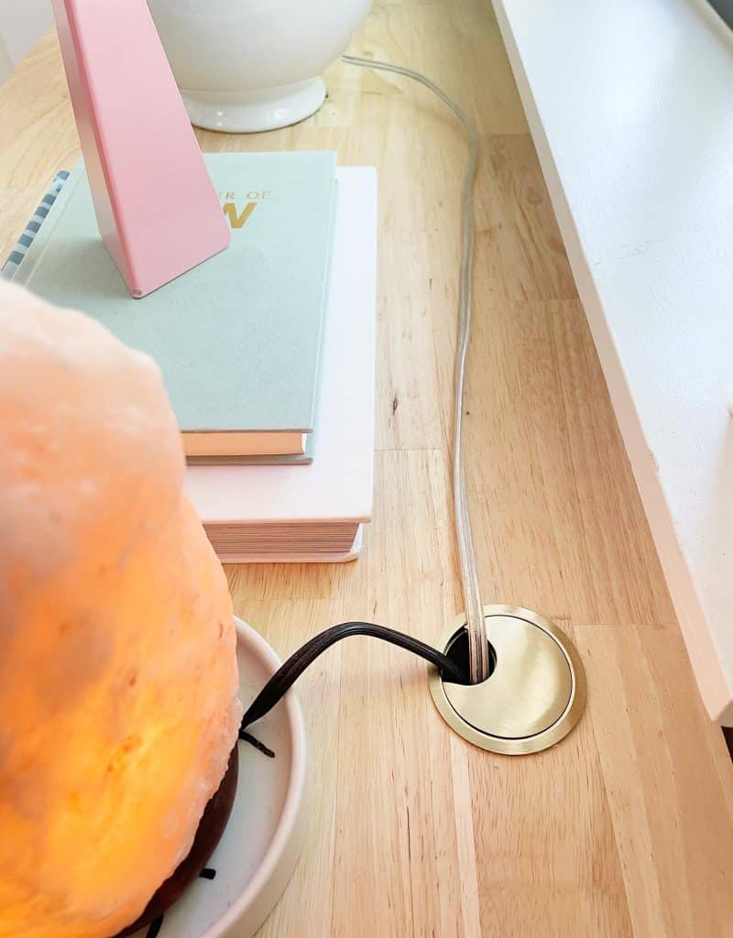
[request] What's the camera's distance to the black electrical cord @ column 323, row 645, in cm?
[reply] approx. 52.7cm
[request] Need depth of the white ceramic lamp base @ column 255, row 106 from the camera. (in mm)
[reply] approx. 895mm
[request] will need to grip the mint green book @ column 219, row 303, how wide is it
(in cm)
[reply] approx. 13.4cm
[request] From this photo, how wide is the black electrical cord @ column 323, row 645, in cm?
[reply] approx. 0.7cm
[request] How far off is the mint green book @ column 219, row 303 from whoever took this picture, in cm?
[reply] approx. 64.4cm
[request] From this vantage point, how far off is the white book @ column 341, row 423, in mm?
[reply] approx. 618mm
